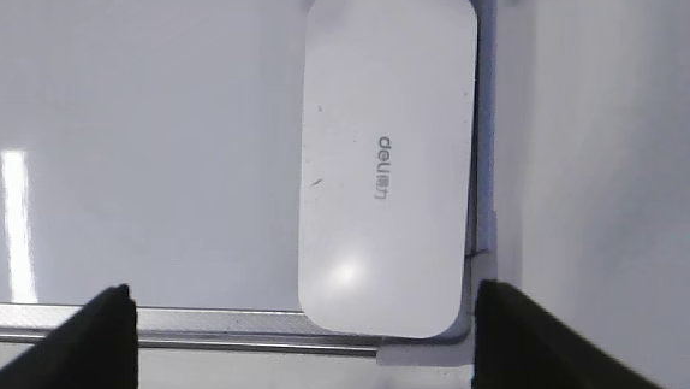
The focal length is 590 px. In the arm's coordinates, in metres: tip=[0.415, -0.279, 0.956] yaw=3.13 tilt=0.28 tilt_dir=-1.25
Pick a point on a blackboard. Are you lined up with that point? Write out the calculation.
Blackboard: at (161, 112)
Where the gripper would land: (322, 216)
Gap right in the image ≈ -0.073 m
Gap up in the image ≈ 0.039 m
Image right, in the arm's axes = (cos(yaw), sin(yaw)) = (cos(3.13), sin(3.13)) = (-1.000, 0.012)
Image up, in the arm's axes = (-sin(yaw), cos(yaw)) = (-0.012, -1.000)
Move = gap right × image right + gap up × image up = -0.073 × (-1.000, 0.012) + 0.039 × (-0.012, -1.000) = (0.073, -0.040) m
Goal = tip + move = (0.415, -0.279) + (0.073, -0.040) = (0.488, -0.319) m
Distance to move = √(0.073² + (-0.040)²) = 0.083 m
Lined up (within 0.02 m)? 0.083 ≥ 0.02, so no
